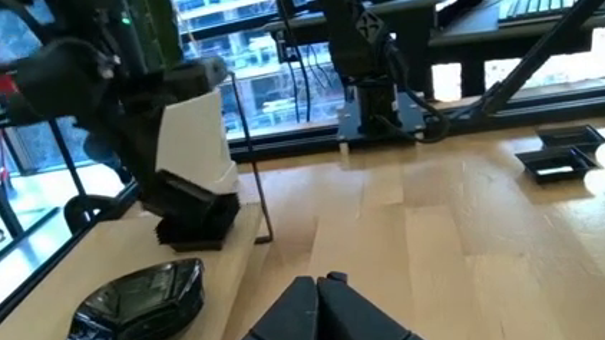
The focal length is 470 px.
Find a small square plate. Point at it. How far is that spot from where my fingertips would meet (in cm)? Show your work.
Where the fingertips would meet: at (317, 298), depth ≈ 11.0 cm
Small square plate: at (554, 164), depth ≈ 52.1 cm
Ahead = object depth − fingertip depth = 52.1 − 11.0 = 41.1 cm
Right of the fingertips ≈ 30.6 cm
Down from the fingertips ≈ -7.9 cm
Distance = √(ahead² + right² + down²) = √(41.1² + 30.6² + (-7.9)²) = 51.8 cm
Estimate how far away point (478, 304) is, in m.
0.361
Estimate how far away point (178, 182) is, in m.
0.420
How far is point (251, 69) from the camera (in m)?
3.266
